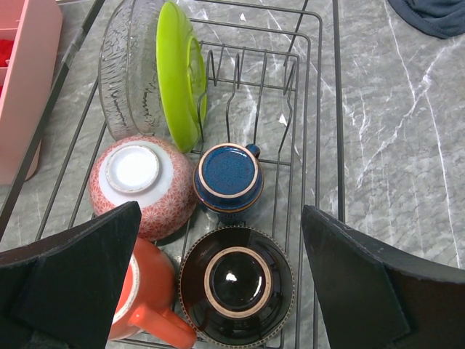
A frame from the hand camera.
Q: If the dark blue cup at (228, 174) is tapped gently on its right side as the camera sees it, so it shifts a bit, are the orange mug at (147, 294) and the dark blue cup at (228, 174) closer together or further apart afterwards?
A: closer together
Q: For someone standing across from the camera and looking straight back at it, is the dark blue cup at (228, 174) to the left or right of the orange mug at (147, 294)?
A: left
